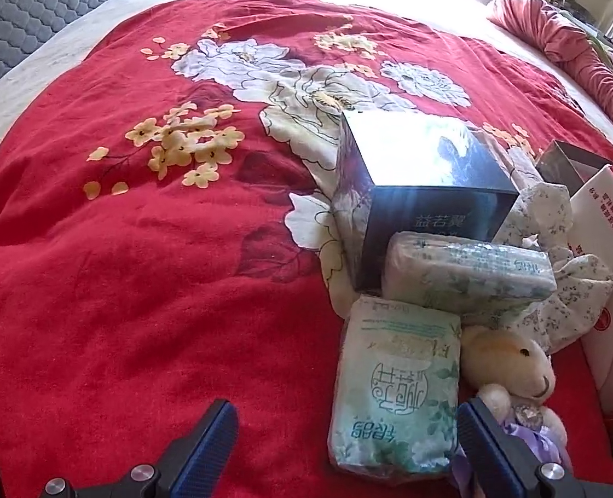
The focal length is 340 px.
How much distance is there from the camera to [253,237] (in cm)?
18.1

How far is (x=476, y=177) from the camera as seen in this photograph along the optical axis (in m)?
0.140

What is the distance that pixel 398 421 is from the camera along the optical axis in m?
0.113

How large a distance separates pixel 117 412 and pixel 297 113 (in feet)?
0.773

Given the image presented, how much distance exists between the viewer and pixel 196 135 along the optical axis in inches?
8.98

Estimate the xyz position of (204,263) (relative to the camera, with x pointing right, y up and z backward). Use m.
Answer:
(-0.052, -0.006, -0.165)

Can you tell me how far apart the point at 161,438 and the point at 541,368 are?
0.173m

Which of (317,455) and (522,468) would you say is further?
(317,455)

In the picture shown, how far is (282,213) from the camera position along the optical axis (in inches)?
7.80

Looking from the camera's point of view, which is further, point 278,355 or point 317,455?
point 278,355

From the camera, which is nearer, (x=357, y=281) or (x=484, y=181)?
(x=484, y=181)

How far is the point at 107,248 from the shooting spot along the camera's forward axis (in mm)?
159

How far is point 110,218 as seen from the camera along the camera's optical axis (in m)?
0.177

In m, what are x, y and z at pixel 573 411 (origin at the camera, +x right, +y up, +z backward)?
(0.156, -0.089, -0.134)

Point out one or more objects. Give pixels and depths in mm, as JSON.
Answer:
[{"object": "green tissue pack", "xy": [397, 395], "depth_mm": 119}]

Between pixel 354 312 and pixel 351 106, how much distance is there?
20.1cm

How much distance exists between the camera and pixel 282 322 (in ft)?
0.509

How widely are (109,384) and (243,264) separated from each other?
89mm
